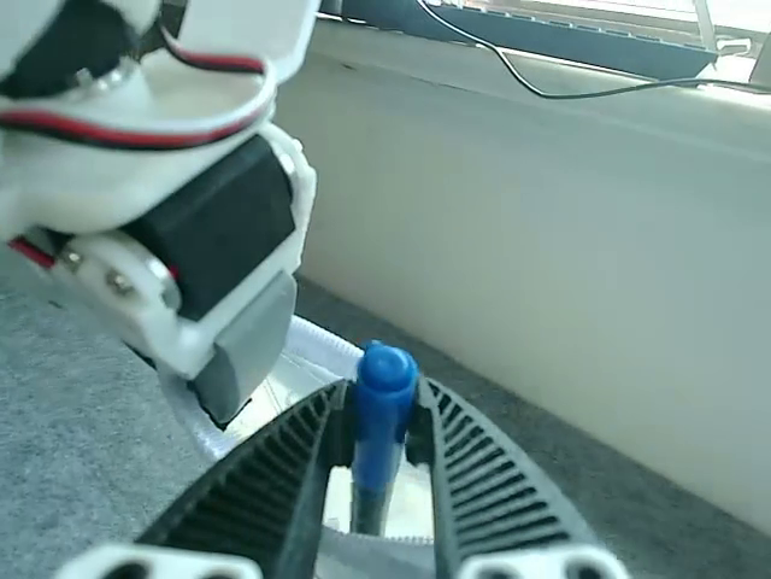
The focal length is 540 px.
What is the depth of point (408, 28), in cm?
43.2
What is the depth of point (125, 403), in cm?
40.1
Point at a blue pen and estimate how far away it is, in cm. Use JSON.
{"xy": [387, 373], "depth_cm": 11.6}
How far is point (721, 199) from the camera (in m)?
0.347
